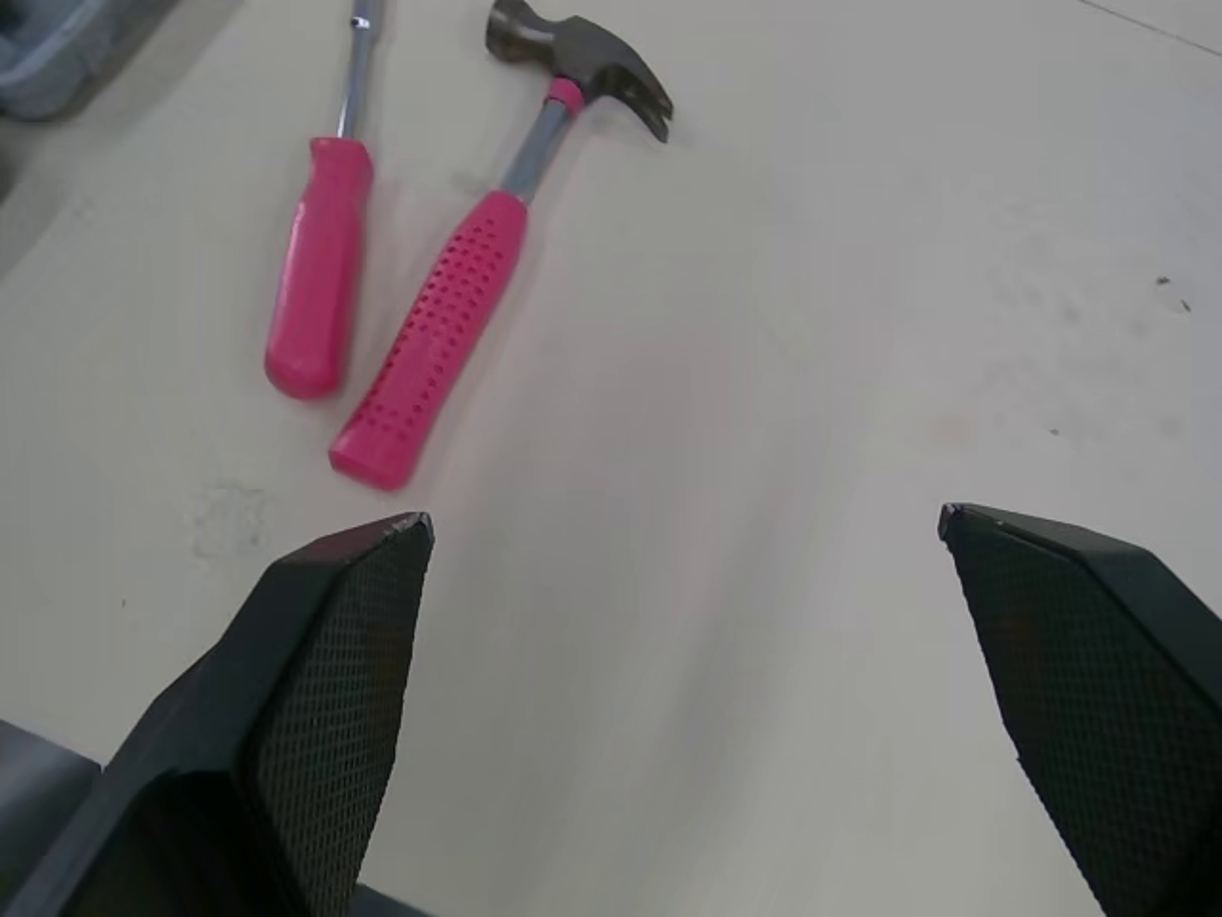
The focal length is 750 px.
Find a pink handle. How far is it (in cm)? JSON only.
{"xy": [379, 444], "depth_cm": 20.7}
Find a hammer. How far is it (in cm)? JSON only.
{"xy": [592, 65], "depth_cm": 25.5}
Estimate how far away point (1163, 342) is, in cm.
27.0
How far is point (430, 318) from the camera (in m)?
0.221
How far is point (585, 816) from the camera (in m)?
0.201
